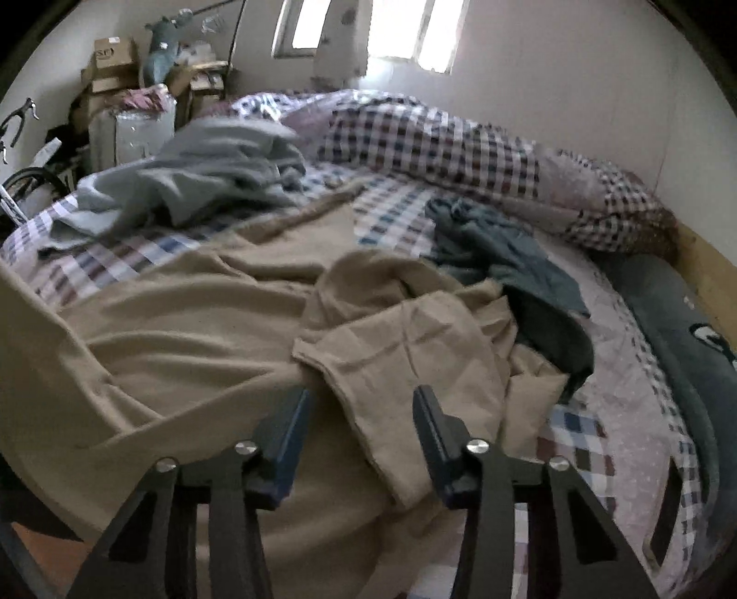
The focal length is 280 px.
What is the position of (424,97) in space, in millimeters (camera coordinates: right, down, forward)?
(275, -995, 961)

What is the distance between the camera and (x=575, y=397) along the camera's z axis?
262 mm

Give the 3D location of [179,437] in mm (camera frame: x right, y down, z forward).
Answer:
(-106, 67, 128)

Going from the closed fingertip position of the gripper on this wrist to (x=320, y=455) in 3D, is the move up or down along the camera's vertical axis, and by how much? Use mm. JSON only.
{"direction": "down", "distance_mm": 45}

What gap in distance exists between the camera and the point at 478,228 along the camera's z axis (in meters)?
0.37

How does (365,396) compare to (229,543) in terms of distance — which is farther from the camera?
(365,396)

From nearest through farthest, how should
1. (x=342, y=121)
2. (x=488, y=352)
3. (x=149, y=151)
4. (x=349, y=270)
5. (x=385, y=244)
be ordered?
(x=488, y=352)
(x=349, y=270)
(x=385, y=244)
(x=342, y=121)
(x=149, y=151)

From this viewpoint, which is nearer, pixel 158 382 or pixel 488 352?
pixel 158 382

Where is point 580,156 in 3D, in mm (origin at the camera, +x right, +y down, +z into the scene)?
(801, -602, 681)

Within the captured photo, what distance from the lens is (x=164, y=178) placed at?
265 mm

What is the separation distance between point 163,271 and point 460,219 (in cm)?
41.8

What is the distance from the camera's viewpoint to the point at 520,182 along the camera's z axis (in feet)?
2.16

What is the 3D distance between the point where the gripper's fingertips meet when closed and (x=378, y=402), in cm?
3.2

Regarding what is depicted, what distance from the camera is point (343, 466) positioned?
15.2cm

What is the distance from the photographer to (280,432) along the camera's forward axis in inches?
3.30

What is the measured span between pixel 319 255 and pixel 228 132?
1.012 ft

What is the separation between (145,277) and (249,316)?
0.14 m

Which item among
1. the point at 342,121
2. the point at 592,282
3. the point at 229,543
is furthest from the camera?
the point at 342,121

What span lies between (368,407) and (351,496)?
0.06 meters

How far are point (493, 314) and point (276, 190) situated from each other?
0.39m

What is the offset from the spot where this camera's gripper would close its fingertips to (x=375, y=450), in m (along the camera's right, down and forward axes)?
(0.005, 0.031, 0.007)

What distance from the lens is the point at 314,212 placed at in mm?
424

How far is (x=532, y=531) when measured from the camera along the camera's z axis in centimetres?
5.7

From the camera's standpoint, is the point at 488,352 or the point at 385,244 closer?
the point at 488,352

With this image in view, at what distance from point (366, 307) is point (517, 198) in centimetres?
70.6

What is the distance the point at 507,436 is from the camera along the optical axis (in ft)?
0.60

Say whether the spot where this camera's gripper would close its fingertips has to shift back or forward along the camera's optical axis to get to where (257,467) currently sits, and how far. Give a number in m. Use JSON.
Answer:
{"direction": "back", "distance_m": 0.060}
